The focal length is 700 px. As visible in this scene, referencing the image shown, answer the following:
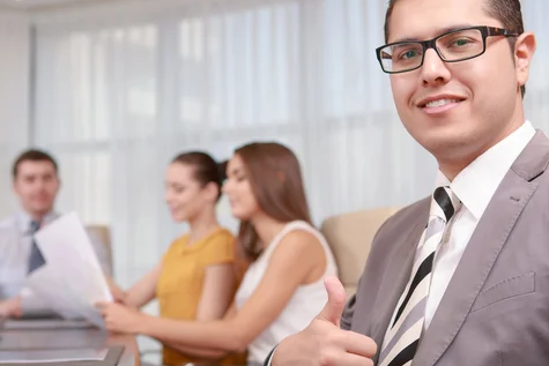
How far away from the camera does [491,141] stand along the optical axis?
1.12 m

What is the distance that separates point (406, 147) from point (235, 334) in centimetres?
251

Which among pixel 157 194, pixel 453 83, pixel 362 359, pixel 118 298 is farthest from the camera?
pixel 157 194

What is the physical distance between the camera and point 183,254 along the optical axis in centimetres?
299

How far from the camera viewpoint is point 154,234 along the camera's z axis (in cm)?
519

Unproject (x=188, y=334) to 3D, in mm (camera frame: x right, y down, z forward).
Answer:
(-281, 497, 2267)

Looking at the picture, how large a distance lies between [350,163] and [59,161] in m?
2.39

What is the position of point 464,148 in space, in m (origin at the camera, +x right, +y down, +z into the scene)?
(0.30, -0.06, 1.11)

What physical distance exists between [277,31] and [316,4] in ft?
1.12

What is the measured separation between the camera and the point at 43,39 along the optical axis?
5632 mm

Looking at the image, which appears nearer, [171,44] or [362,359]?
[362,359]

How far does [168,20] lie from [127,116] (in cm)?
80

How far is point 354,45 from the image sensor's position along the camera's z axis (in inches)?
183

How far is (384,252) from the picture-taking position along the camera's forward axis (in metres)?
1.32

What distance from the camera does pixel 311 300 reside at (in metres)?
2.35

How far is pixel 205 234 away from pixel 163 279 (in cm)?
27

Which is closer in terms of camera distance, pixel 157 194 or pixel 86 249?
pixel 86 249

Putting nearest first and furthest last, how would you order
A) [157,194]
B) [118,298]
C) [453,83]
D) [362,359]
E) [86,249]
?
[362,359]
[453,83]
[86,249]
[118,298]
[157,194]

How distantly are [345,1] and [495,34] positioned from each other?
12.2 ft

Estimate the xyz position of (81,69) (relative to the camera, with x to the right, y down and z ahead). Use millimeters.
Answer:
(-1531, -898, 5527)

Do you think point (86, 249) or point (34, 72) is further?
point (34, 72)

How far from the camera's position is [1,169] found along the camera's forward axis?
210 inches

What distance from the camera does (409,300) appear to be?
1077mm
